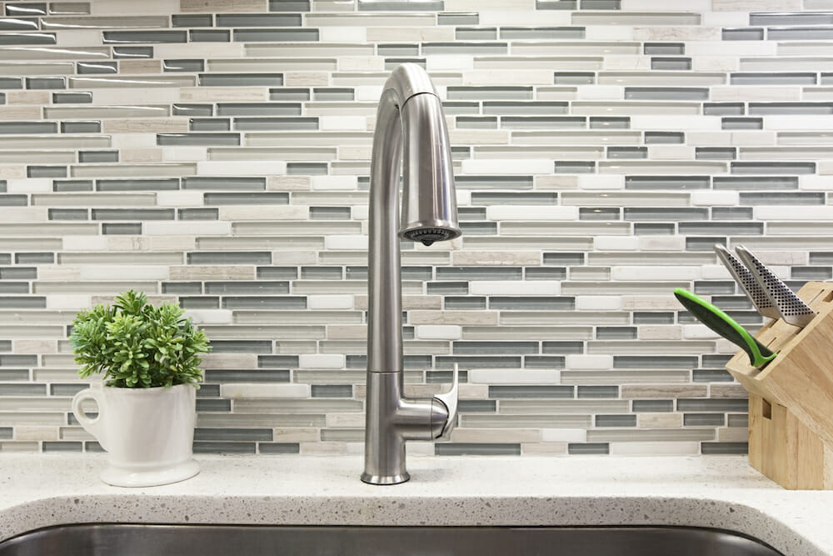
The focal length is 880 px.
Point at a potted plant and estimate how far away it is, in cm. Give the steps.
Position in the image: (141, 387)
Endpoints: (129, 290), (152, 485)
Span in pixels = sqrt((152 - 129)**2 + (485 - 290)**2) = 196 px
Actual span ~ 18.4 cm
Depth = focal length * actual span / span in pixels = 880 * 18.4 / 196 = 82.6 cm
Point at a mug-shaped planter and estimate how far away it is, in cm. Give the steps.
Position in the image: (142, 433)
Endpoints: (74, 398), (199, 468)
Span in pixels = sqrt((199 - 74)**2 + (468 - 398)**2) = 143 px
Actual span ~ 13.4 cm
Depth = focal length * actual span / span in pixels = 880 * 13.4 / 143 = 82.5 cm
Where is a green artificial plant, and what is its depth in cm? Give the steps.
Position in the image: (137, 343)
Endpoints: (71, 334), (207, 351)
Span in pixels = sqrt((207 - 71)**2 + (351 - 334)**2) = 137 px
Actual span ~ 12.9 cm
Depth = focal length * actual span / span in pixels = 880 * 12.9 / 137 = 82.9 cm
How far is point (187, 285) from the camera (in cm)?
92.6
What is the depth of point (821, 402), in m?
0.776
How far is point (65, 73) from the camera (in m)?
0.928
